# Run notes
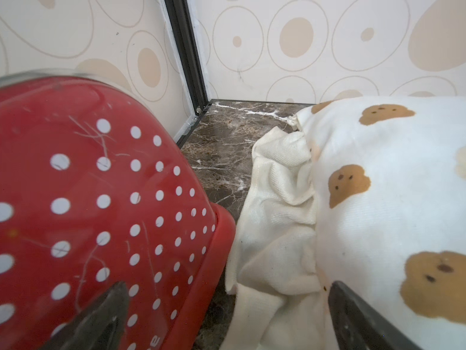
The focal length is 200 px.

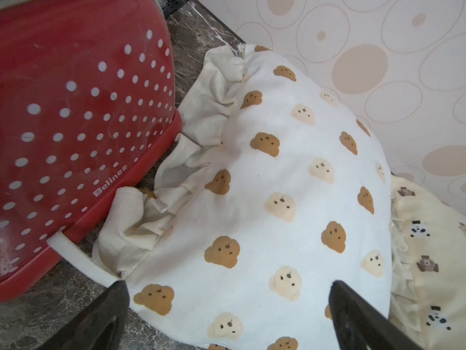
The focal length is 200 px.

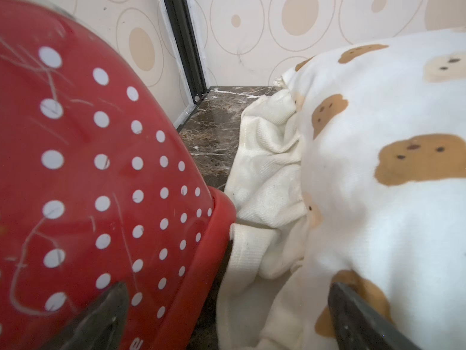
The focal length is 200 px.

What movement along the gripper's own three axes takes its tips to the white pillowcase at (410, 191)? Move 0.086 m to the right, 0.040 m up and 0.020 m forward.
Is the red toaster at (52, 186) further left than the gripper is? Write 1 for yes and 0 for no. 1
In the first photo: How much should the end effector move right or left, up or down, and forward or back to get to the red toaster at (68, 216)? It's 0.069 m to the left, 0.036 m up and 0.007 m forward.
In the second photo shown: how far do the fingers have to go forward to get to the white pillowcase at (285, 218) Estimated 0.128 m.
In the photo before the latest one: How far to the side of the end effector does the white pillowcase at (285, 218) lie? Roughly 0.066 m to the right for the white pillowcase at (285, 218).
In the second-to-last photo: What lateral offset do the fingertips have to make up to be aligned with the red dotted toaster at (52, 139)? Around 0.116 m to the left.
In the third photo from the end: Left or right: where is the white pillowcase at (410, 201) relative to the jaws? Pretty sure it's right.
